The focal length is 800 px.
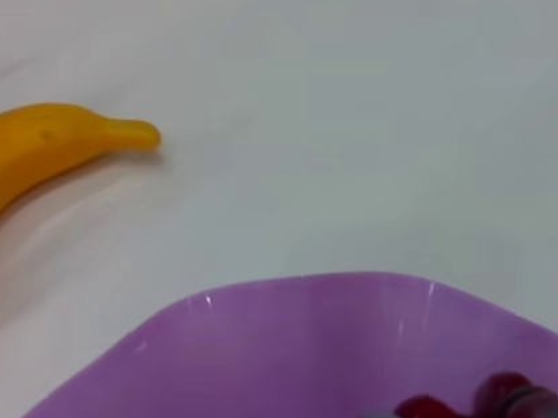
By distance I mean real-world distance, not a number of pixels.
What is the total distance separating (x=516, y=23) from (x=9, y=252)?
1.060 feet

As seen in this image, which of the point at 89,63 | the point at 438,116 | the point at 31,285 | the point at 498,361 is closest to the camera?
the point at 498,361

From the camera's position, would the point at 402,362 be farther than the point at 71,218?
No

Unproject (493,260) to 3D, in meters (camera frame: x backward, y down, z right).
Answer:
(-0.353, 0.023, 0.095)

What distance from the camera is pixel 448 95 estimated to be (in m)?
0.445

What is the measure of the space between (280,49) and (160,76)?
7.4 cm

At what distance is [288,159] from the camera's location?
0.413 m

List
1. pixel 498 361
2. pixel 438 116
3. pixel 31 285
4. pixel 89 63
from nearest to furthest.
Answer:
pixel 498 361, pixel 31 285, pixel 438 116, pixel 89 63

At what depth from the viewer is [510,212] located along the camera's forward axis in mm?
375

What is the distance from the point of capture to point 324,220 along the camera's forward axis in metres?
0.377

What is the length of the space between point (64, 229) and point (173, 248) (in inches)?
2.13

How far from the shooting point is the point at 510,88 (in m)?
0.446

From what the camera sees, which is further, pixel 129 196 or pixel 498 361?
pixel 129 196

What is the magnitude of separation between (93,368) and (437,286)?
4.55 inches

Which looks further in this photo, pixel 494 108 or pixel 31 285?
pixel 494 108

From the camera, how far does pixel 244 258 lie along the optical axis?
361mm

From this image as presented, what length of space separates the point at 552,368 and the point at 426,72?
0.242m

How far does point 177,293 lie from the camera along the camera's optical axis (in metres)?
0.349

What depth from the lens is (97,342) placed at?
331 mm

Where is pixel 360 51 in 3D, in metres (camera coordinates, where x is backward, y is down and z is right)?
(-0.484, -0.095, 0.049)

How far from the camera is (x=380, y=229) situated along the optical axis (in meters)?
0.370

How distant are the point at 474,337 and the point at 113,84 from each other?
0.927ft

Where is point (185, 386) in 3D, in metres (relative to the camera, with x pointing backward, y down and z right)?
(-0.272, 0.060, -0.031)
